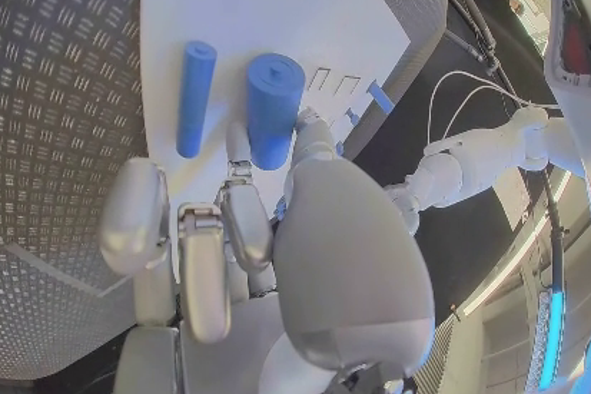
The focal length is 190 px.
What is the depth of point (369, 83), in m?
0.266
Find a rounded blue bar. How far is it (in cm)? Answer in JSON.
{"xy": [199, 59], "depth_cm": 6.8}
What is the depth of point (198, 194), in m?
0.159
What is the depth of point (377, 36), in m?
0.180
